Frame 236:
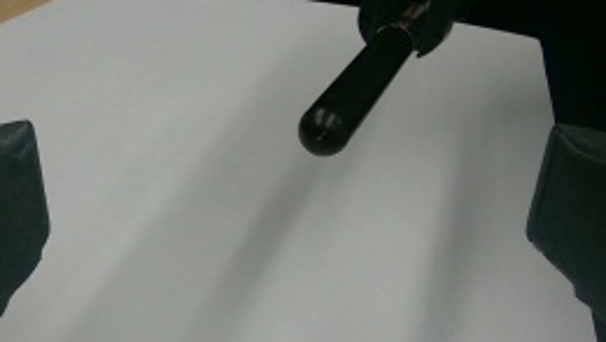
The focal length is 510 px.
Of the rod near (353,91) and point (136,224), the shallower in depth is the rod near (353,91).
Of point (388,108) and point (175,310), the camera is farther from point (388,108).
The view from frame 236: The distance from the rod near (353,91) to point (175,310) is 124 millimetres.
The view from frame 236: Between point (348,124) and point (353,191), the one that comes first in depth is point (348,124).
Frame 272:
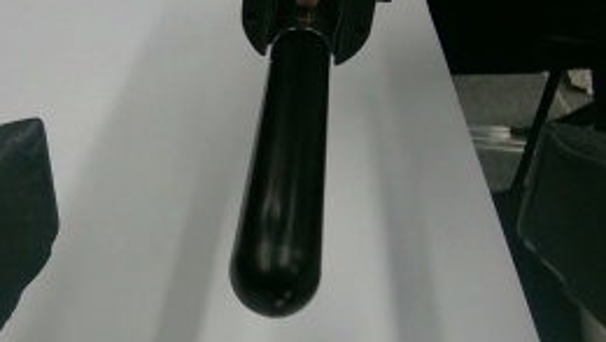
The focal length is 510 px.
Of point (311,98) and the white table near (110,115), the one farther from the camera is the white table near (110,115).
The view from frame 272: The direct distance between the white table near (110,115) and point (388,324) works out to 203 millimetres.
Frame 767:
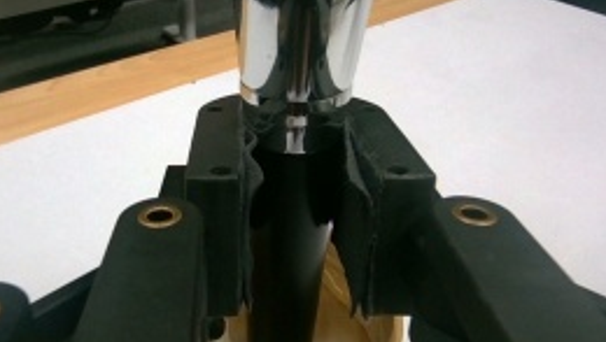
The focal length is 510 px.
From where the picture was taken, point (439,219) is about 77 millimetres away.
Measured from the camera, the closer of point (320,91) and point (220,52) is point (320,91).
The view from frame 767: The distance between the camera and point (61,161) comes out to 268 millimetres.
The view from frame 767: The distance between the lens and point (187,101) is 330 millimetres.
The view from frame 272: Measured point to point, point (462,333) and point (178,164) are 162 millimetres apart.
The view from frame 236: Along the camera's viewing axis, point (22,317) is 206 millimetres out.
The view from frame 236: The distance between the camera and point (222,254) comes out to 249 millimetres.
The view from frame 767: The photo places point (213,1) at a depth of 2268 millimetres.
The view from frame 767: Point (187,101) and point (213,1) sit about 2100 millimetres from each other.
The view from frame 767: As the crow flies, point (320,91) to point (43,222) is 195 millimetres.
